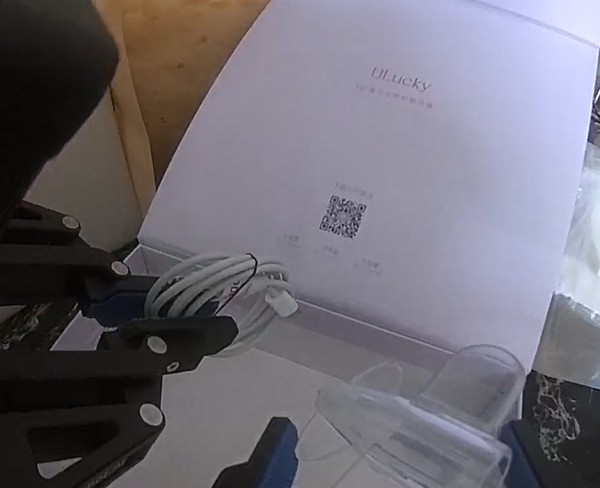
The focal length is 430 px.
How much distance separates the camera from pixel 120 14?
230 mm

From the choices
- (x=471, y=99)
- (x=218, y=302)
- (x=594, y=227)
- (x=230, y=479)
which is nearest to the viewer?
(x=230, y=479)

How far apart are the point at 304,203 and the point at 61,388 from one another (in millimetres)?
153

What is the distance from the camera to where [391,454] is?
10.0 cm

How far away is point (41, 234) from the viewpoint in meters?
0.132

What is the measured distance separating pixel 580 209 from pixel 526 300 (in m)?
0.064

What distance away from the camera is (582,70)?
212 mm

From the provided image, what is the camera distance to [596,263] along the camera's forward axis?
18.3cm

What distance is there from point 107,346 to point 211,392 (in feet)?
0.399

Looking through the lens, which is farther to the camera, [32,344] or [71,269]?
[32,344]

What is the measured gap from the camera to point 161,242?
0.774ft

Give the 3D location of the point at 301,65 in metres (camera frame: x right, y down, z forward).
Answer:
(-0.003, -0.109, 0.247)

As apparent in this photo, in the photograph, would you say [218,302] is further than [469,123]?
No

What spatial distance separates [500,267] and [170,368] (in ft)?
0.506

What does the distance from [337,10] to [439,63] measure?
3.19 inches

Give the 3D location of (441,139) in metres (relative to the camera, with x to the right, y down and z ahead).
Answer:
(0.072, -0.057, 0.215)

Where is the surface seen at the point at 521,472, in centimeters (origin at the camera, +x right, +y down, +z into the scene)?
(4.9, 5.2, 7.8)

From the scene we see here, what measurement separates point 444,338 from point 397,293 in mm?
31

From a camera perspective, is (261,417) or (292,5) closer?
(261,417)

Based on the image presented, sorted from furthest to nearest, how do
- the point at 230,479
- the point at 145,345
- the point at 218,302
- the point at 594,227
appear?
the point at 594,227, the point at 218,302, the point at 145,345, the point at 230,479

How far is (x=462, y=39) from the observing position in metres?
0.232

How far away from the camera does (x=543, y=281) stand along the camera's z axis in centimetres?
18.4

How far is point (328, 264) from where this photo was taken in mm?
210
